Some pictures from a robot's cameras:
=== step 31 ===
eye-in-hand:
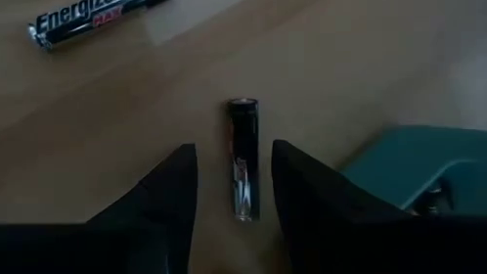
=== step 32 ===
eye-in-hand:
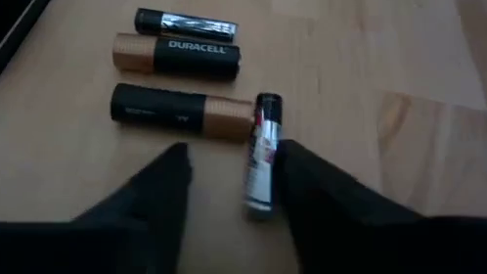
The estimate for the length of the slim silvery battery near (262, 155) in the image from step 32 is 4 cm.
